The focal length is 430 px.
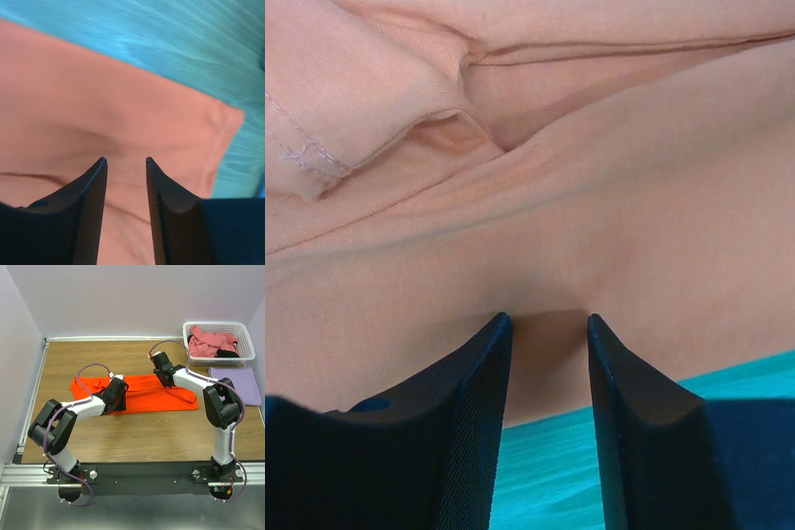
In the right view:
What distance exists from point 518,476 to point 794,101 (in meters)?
0.174

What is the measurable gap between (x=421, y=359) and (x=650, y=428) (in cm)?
12.5

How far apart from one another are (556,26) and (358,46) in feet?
0.185

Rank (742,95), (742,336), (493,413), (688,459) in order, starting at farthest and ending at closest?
(742,336) → (742,95) → (493,413) → (688,459)

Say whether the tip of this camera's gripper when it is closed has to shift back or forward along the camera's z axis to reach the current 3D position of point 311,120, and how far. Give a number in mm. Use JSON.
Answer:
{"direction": "back", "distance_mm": 24}

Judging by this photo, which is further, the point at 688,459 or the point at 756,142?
the point at 756,142

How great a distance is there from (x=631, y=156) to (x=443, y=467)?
11.1 cm

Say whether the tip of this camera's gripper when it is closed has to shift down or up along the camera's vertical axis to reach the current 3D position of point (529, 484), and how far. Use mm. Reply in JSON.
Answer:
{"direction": "down", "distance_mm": 68}

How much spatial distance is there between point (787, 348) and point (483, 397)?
13.5 cm

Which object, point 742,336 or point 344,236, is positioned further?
point 742,336

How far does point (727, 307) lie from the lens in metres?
0.160

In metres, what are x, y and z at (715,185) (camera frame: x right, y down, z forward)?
(0.067, -0.029, 0.151)

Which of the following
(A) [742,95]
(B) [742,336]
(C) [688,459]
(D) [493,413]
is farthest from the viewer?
(B) [742,336]

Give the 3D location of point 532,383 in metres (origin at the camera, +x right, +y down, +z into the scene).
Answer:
(0.001, 0.044, 0.162)

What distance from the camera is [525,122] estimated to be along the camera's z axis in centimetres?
14.2

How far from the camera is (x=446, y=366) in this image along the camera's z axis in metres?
0.099

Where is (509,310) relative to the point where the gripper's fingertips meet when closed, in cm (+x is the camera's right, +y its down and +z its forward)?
(-1.3, -0.5, 0.6)

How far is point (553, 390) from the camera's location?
0.163 meters

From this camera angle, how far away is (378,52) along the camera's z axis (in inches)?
4.85

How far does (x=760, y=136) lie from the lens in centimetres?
14.8

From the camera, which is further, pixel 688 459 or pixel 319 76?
pixel 319 76

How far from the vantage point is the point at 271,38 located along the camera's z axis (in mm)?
123

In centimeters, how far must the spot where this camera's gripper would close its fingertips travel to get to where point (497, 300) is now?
1.9

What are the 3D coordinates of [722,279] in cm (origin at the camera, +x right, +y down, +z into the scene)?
(7.2, 0.6, 15.7)

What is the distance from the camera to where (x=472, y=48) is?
131 millimetres

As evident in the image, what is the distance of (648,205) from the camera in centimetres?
15.1

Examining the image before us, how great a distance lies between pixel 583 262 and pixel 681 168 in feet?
0.156
